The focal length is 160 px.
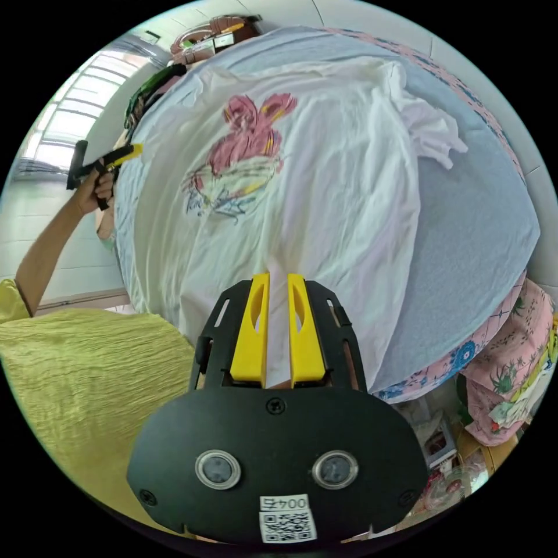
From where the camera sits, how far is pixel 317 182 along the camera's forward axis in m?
0.160

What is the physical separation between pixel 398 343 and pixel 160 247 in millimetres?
398

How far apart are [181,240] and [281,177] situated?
0.184m

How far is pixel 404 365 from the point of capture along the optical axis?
15.0 cm

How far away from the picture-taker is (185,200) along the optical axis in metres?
0.222

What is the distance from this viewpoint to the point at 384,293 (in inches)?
5.93

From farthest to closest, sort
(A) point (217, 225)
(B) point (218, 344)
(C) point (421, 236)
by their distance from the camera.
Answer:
(A) point (217, 225), (C) point (421, 236), (B) point (218, 344)

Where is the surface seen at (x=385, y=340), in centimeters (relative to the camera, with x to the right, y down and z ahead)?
(12.0, 6.6, 15.4)

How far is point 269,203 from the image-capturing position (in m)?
0.172

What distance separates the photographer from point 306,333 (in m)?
0.075

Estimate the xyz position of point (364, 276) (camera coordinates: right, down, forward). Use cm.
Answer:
(8.7, -0.6, 15.3)

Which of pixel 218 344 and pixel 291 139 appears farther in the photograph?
pixel 291 139

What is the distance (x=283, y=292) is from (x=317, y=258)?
0.053 m

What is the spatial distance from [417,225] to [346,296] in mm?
120

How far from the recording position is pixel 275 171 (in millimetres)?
174

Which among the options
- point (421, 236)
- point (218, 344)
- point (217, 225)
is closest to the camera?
point (218, 344)

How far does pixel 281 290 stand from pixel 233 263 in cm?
6.5

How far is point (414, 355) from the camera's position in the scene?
146mm

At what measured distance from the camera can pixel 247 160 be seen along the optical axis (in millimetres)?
187

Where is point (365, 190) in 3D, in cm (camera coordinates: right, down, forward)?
(9.4, -10.1, 14.6)

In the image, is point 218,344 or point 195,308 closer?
point 218,344

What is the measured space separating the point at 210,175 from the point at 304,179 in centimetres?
15.0

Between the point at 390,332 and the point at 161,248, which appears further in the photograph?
the point at 161,248
